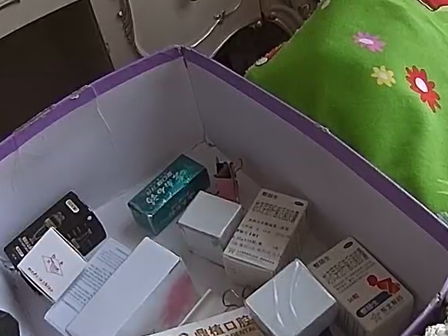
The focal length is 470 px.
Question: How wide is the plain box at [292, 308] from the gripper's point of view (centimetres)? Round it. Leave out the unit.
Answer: 5

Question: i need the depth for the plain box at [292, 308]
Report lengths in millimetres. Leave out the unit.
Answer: 281

